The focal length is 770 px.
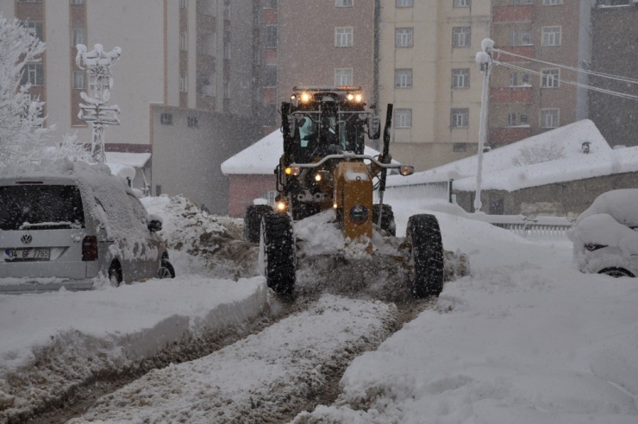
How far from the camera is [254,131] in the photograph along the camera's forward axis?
59531 mm

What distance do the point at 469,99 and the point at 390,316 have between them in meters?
44.7

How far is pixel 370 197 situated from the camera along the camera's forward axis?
33.1ft

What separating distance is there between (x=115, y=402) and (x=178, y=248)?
32.1 feet

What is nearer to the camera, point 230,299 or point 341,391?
point 341,391

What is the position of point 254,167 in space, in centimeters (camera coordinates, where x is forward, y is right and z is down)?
(4459, -374, -261)

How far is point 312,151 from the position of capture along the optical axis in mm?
12125

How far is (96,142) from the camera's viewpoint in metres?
34.5

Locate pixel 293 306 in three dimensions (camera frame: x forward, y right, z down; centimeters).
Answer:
(948, -31, 116)

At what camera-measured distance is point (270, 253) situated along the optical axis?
9.74 meters

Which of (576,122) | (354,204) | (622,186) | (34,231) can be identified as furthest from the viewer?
(576,122)

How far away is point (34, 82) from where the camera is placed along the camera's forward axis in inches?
2046

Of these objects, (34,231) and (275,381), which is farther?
(34,231)

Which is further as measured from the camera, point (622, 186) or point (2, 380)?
point (622, 186)

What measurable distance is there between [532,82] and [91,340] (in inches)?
2004

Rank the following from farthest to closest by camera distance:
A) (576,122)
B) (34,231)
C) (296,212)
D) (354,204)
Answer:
(576,122) → (296,212) → (354,204) → (34,231)

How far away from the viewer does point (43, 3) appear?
5075cm

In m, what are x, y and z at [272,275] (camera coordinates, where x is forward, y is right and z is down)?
(9.71, -0.58, 0.81)

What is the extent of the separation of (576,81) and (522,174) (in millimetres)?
16172

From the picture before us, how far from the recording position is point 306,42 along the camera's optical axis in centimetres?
5247

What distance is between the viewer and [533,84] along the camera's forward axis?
53.0 meters

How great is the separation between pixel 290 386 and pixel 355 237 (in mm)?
4488

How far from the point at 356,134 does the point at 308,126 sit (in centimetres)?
78
